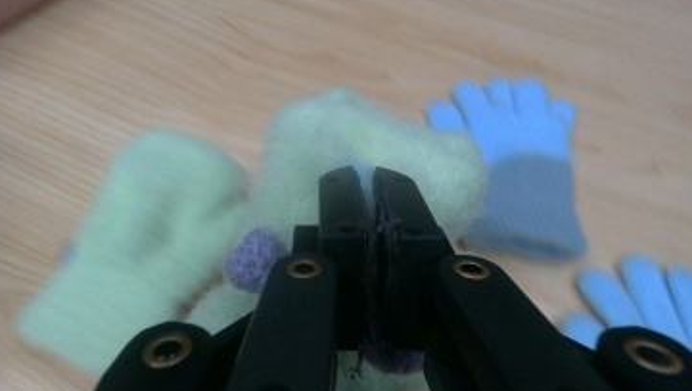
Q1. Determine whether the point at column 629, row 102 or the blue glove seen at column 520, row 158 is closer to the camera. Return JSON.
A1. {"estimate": "blue glove seen at column 520, row 158"}

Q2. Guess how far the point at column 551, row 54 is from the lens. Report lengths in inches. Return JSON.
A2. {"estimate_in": 12.2}

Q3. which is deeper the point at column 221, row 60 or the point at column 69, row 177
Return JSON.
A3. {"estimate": "point at column 221, row 60"}

